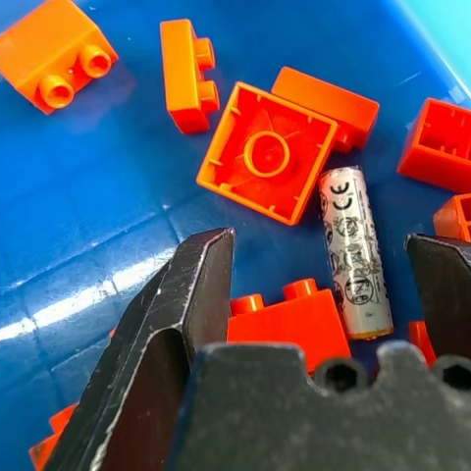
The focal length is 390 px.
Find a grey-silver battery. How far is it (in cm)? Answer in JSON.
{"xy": [357, 251], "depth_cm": 12.2}
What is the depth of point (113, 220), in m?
0.138
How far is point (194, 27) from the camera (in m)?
0.151
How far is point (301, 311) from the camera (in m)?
0.116
